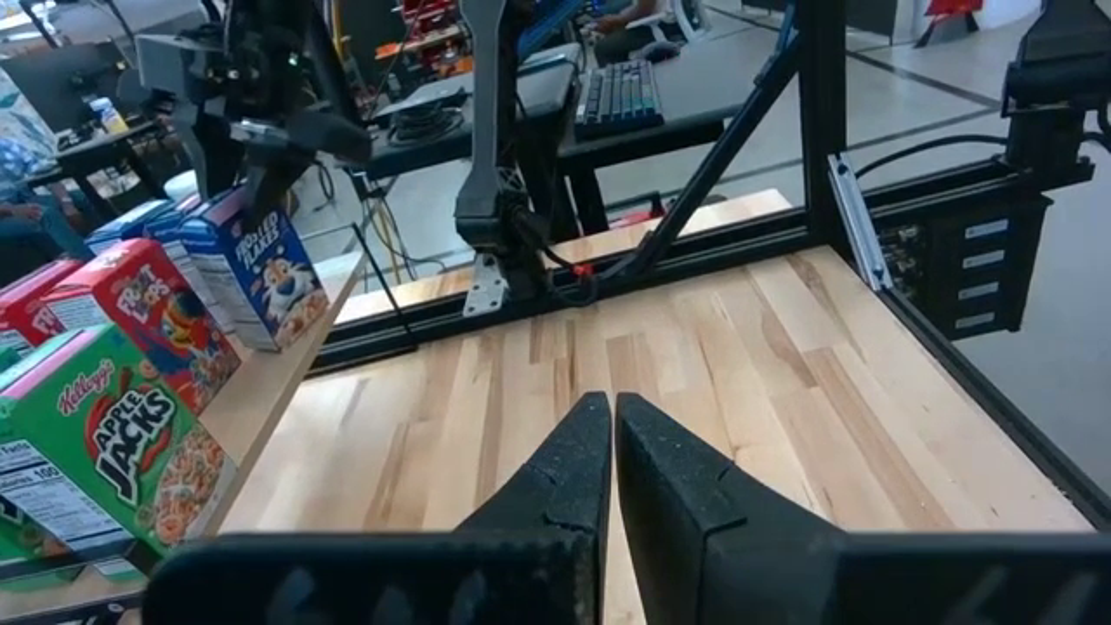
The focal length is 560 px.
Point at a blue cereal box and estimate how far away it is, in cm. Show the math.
Pixel: (249, 254)
Endpoints: (216, 200), (298, 335)
Span in the image = sqrt((298 - 216)^2 + (335 - 200)^2) = 158 px
Real span: about 13.0 cm
Distance from the camera = focal length * real span / span in the image = 560 * 13.0 / 158 = 46.1 cm
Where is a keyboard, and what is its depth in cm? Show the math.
Pixel: (618, 98)
Endpoints: (578, 106), (657, 90)
Span in the image = sqrt((657 - 578)^2 + (106 - 90)^2) = 81 px
Real span: about 15.2 cm
Distance from the camera = focal length * real span / span in the image = 560 * 15.2 / 81 = 105.1 cm
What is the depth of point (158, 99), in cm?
41.3
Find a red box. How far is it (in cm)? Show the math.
Pixel: (129, 289)
Endpoints: (90, 260), (209, 398)
Span in the image = sqrt((209 - 90)^2 + (398 - 260)^2) = 182 px
Real span: about 12.7 cm
Distance from the camera = focal length * real span / span in the image = 560 * 12.7 / 182 = 39.1 cm
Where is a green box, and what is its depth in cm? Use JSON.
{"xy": [117, 471], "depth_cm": 27.8}
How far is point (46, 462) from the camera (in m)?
0.253
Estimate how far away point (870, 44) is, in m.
4.216
